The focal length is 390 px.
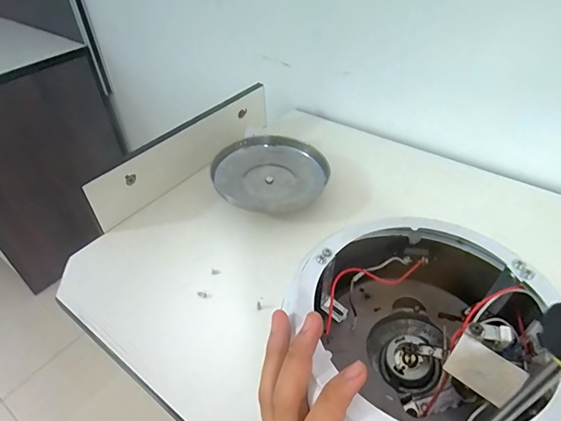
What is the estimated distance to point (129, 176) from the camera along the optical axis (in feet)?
1.910

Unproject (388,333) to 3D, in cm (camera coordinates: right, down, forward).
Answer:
(10.5, 11.9, 37.2)

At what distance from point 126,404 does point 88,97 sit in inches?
40.98

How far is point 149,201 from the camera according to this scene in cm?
63.3

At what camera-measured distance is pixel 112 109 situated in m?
1.404

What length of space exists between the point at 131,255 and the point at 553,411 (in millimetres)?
505

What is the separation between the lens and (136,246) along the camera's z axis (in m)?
0.572

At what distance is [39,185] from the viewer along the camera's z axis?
1.552 m

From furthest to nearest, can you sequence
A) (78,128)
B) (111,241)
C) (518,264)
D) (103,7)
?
(78,128) → (103,7) → (111,241) → (518,264)

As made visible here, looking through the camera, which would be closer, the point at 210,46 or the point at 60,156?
the point at 210,46

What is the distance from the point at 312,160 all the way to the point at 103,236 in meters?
0.349

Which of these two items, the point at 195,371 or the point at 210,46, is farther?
the point at 210,46

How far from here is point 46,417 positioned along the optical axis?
1.132 meters

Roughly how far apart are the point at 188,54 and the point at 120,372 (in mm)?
1080

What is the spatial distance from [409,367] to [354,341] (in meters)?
0.054

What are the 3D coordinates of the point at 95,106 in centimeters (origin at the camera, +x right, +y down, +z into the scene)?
(-68.7, -38.6, 143.3)

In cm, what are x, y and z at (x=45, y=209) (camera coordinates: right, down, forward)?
(-99.1, -0.3, 162.4)

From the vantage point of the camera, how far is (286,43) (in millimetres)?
1395

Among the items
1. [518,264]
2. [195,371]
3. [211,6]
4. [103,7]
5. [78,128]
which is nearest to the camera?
[518,264]

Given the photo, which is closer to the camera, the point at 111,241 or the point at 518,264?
the point at 518,264

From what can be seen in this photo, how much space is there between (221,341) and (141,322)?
105 millimetres

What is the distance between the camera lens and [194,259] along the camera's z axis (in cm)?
54.8

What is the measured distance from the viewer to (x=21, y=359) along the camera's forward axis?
4.673ft
